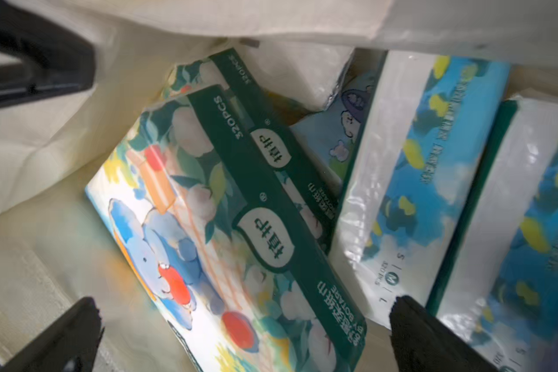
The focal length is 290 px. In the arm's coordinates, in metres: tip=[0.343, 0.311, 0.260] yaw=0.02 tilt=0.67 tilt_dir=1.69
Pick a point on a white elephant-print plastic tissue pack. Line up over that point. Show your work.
White elephant-print plastic tissue pack: pixel (210, 241)
Where the gripper would land: (246, 288)
Error right in the image ~ -0.015 m
Error up in the image ~ 0.019 m
Image right, in the arm's axes = (cos(yaw), sin(yaw)) = (cos(0.02), sin(0.02)) = (1.000, 0.020)
Image up, in the arm's axes = (-sin(yaw), cos(yaw)) = (-0.020, 1.000)
Move = error right * image right + error up * image up = -0.015 * (1.000, 0.020) + 0.019 * (-0.020, 1.000) = (-0.015, 0.019) m
New position = tip + move = (0.343, 0.311) + (-0.015, 0.019) = (0.328, 0.330) m
Distance to move = sqrt((-0.015)**2 + 0.019**2) = 0.024 m
Lined up to begin with (within 0.02 m)? 0.024 >= 0.02, so no
